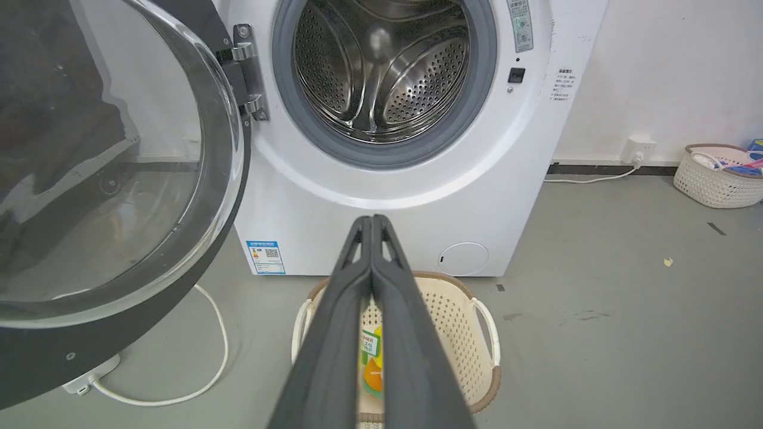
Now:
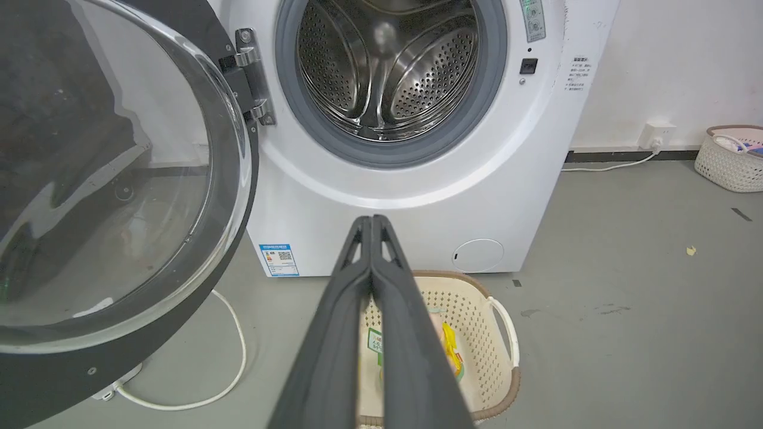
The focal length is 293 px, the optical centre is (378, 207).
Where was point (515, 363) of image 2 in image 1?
[496, 363]
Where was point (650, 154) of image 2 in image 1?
[631, 168]
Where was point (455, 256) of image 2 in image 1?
[441, 259]
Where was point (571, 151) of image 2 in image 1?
[556, 163]
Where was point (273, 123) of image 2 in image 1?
[266, 118]
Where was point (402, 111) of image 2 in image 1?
[394, 116]
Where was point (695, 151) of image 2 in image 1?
[674, 167]
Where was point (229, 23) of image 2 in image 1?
[227, 18]
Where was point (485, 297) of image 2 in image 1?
[469, 298]
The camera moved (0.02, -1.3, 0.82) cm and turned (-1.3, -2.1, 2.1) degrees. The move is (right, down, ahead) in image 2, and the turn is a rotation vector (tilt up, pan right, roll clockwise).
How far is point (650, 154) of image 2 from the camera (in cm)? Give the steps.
In image 1: (631, 168)
Lens distortion: too large to triangulate
Depth by eye: about 106.0 cm
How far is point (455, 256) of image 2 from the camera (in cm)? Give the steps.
In image 1: (441, 259)
Lens distortion: small
Corrected for the turn = (441, 259) rotated by (1.3, 2.1, -2.1) degrees = (454, 250)
Shift in y = 250 - 256 = -6 px, too small to triangulate
Depth by eye: about 65.0 cm
